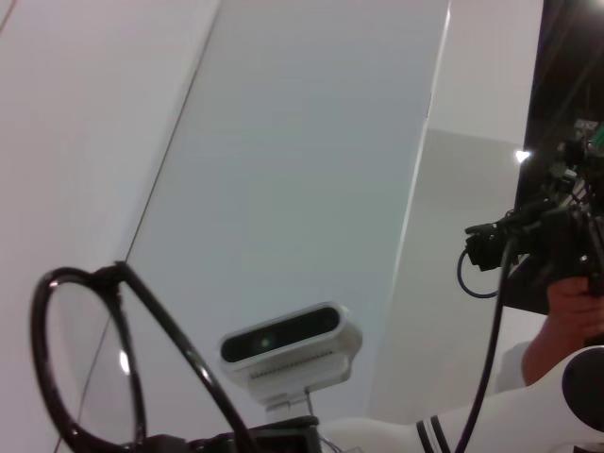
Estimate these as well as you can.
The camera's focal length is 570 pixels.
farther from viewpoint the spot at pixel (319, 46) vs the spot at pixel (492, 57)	The spot at pixel (492, 57)
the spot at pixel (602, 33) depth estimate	387.0 centimetres
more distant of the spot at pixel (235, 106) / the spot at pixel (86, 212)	The spot at pixel (235, 106)
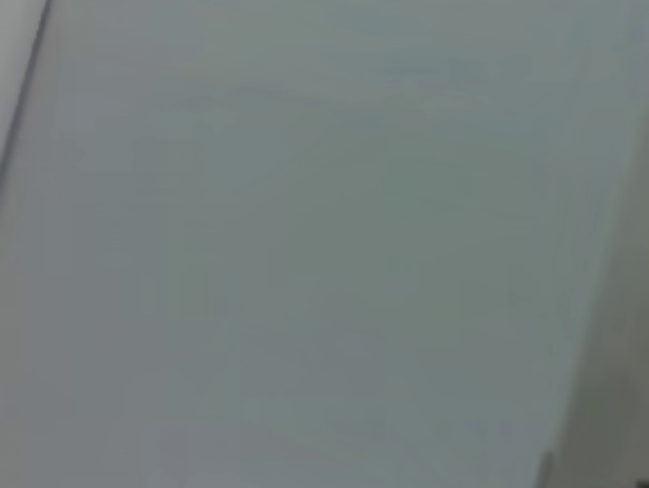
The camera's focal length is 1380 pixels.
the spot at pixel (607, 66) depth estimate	85.8 centimetres
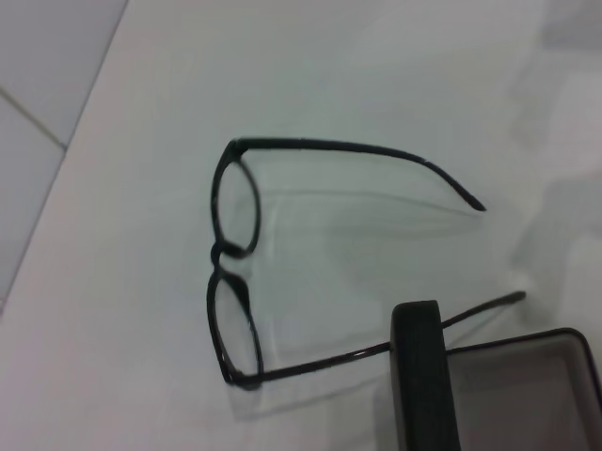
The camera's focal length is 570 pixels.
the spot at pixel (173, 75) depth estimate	47.9 centimetres
